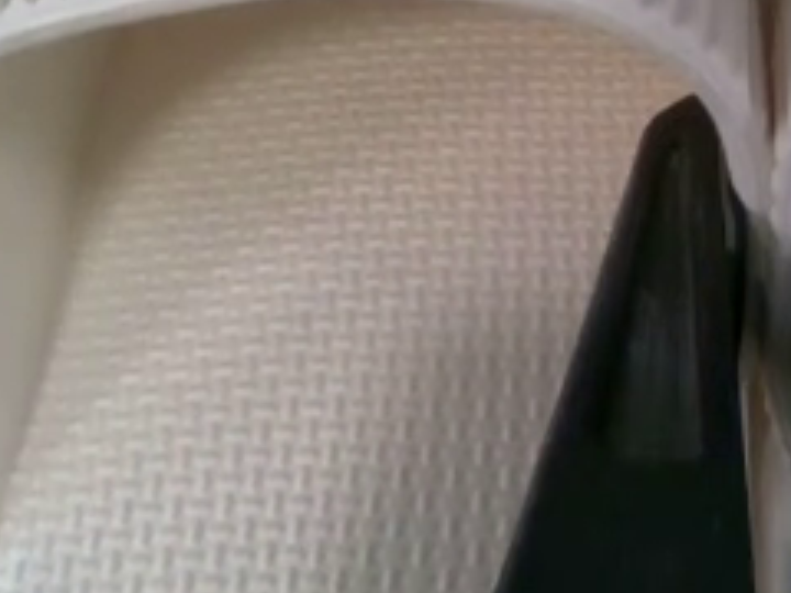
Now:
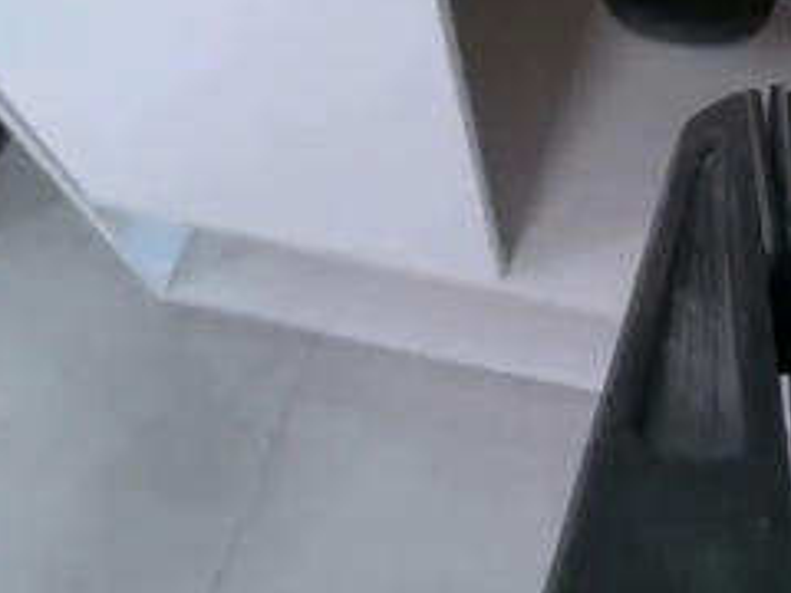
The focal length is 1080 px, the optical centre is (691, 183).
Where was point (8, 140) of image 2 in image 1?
out of view
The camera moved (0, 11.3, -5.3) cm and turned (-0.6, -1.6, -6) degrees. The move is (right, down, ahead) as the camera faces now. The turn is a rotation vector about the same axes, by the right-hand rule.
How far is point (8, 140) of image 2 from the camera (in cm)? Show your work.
Same point in image 1: out of view, so can't triangulate
Depth by eye ~ 87.9 cm
